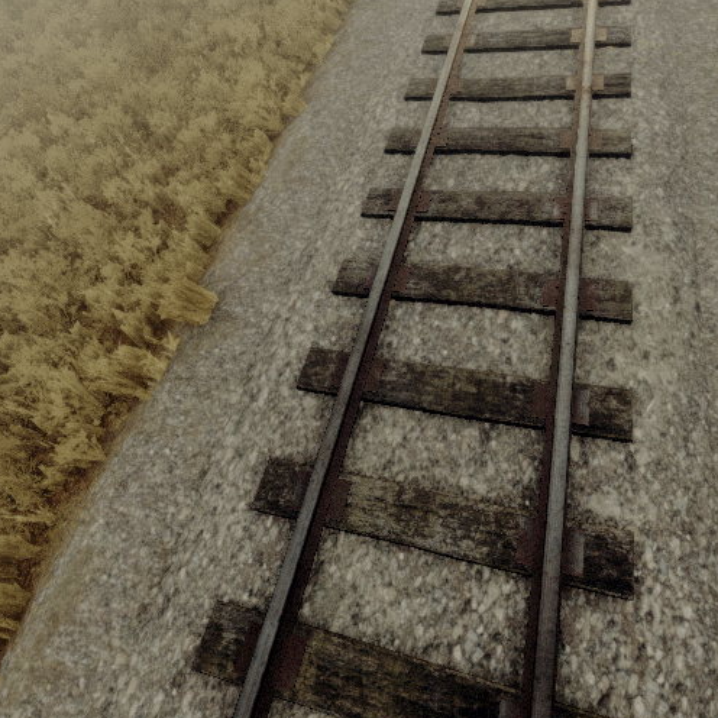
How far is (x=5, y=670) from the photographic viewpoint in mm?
3396

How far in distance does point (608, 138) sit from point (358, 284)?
9.69 feet

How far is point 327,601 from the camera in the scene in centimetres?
296

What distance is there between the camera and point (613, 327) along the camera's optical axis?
3.53 meters

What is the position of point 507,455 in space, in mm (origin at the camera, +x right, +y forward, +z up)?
(1052, 3195, -682)

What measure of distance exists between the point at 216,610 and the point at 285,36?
27.5 feet

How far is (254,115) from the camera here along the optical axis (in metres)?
6.49

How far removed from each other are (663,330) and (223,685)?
3920 mm

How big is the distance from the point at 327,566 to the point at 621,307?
9.62 ft

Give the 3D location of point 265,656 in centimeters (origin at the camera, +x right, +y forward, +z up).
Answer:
(-53, 267, -172)

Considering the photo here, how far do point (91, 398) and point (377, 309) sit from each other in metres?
3.18

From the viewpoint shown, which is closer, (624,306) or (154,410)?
(624,306)

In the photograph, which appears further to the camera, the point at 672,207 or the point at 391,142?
the point at 391,142

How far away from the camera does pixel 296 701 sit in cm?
267

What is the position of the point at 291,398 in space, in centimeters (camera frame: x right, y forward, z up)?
(-54, 380, -33)

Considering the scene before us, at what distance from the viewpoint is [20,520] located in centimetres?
422

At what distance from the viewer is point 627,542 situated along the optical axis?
8.91ft

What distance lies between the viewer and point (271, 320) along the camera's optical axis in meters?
4.47

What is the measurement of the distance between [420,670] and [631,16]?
7.41m

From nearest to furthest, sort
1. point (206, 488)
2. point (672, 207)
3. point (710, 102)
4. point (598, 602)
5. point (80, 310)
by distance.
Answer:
1. point (598, 602)
2. point (206, 488)
3. point (672, 207)
4. point (710, 102)
5. point (80, 310)

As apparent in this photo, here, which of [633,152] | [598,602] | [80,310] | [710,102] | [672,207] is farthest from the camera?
[80,310]

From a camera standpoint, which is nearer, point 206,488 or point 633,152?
point 206,488

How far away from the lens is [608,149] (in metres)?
4.46
